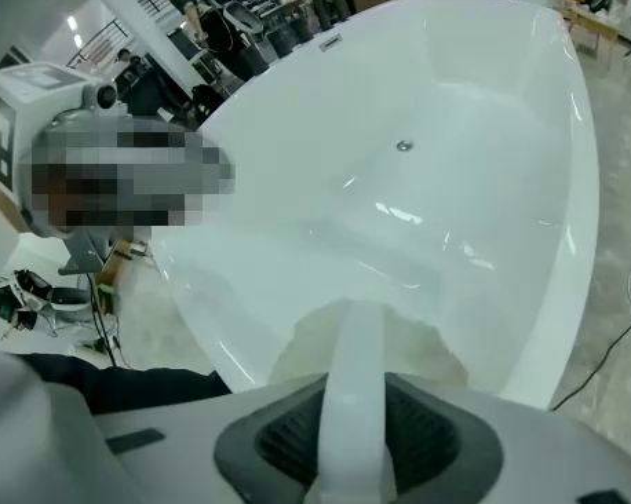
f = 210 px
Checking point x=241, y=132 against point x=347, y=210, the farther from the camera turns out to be point x=347, y=210.
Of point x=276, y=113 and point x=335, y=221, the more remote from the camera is point x=335, y=221.
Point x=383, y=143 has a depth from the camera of 29.8 inches.
